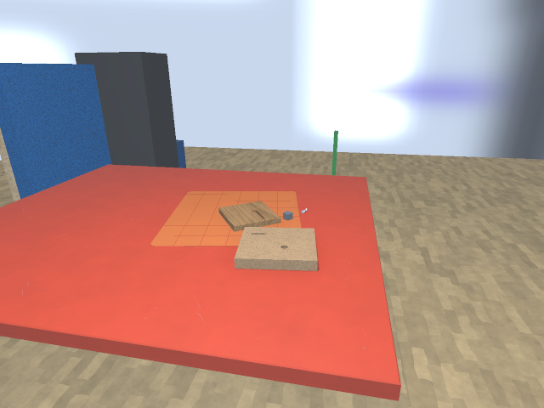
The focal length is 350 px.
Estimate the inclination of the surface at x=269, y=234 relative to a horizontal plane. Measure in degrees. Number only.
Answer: 0
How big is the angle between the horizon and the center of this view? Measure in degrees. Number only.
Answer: 21
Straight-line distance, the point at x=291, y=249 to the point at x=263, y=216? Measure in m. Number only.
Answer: 0.190
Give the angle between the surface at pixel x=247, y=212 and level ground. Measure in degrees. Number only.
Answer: 0
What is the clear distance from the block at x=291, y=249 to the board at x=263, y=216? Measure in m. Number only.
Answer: 0.029
